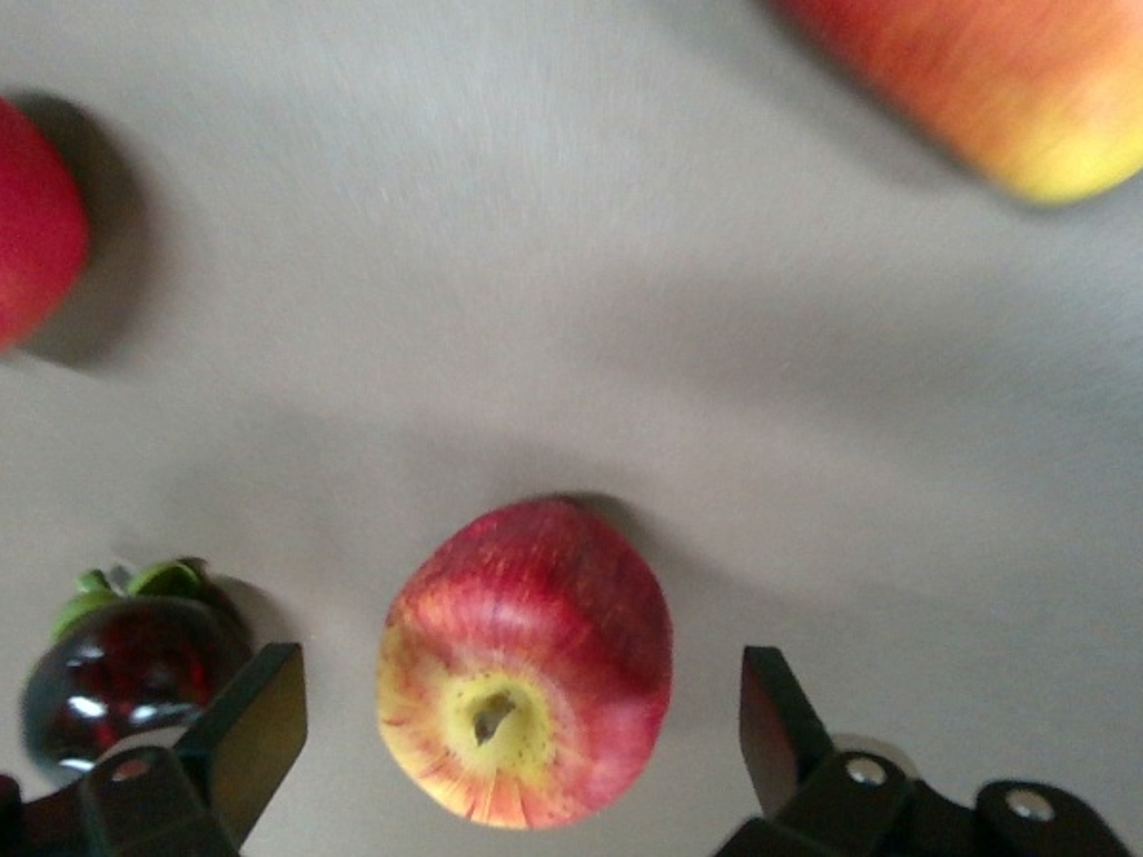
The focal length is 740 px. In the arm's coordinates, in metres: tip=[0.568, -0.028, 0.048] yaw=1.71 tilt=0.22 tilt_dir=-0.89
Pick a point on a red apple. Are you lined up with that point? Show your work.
Red apple: pixel (525, 661)
Where the gripper would land: (522, 686)
Offset right in the picture ≈ 0.004 m
Offset up in the picture ≈ 0.014 m
Picture right, in the arm's axes = (cos(yaw), sin(yaw)) = (cos(1.71), sin(1.71)) = (-0.139, 0.990)
Picture up, in the arm's axes = (-sin(yaw), cos(yaw)) = (-0.990, -0.139)
Move = offset right · picture right + offset up · picture up = 0.004 · (-0.139, 0.990) + 0.014 · (-0.990, -0.139) = (-0.014, 0.002) m
Goal = tip + move = (0.568, -0.028) + (-0.014, 0.002) = (0.554, -0.026) m
Length of the move = √((-0.014)² + 0.002²) = 0.014 m
Lined up (within 0.02 m)? 0.014 < 0.02, so yes
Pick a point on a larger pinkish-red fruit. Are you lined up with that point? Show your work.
Larger pinkish-red fruit: pixel (2, 216)
Where the gripper would land: (522, 686)
Offset right in the picture ≈ -0.127 m
Offset up in the picture ≈ 0.107 m
Picture right, in the arm's axes = (cos(yaw), sin(yaw)) = (cos(1.71), sin(1.71)) = (-0.139, 0.990)
Picture up, in the arm's axes = (-sin(yaw), cos(yaw)) = (-0.990, -0.139)
Move = offset right · picture right + offset up · picture up = -0.127 · (-0.139, 0.990) + 0.107 · (-0.990, -0.139) = (-0.088, -0.141) m
Goal = tip + move = (0.568, -0.028) + (-0.088, -0.141) = (0.480, -0.169) m
Length of the move = √((-0.088)² + (-0.141)²) = 0.166 m
Lined up (within 0.02 m)? 0.166 ≥ 0.02, so no
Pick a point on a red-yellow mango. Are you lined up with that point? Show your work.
Red-yellow mango: pixel (981, 48)
Where the gripper would land: (522, 686)
Offset right in the picture ≈ 0.087 m
Offset up in the picture ≈ 0.128 m
Picture right, in the arm's axes = (cos(yaw), sin(yaw)) = (cos(1.71), sin(1.71)) = (-0.139, 0.990)
Picture up, in the arm's axes = (-sin(yaw), cos(yaw)) = (-0.990, -0.139)
Move = offset right · picture right + offset up · picture up = 0.087 · (-0.139, 0.990) + 0.128 · (-0.990, -0.139) = (-0.139, 0.068) m
Goal = tip + move = (0.568, -0.028) + (-0.139, 0.068) = (0.429, 0.040) m
Length of the move = √((-0.139)² + 0.068²) = 0.155 m
Lined up (within 0.02 m)? 0.155 ≥ 0.02, so no
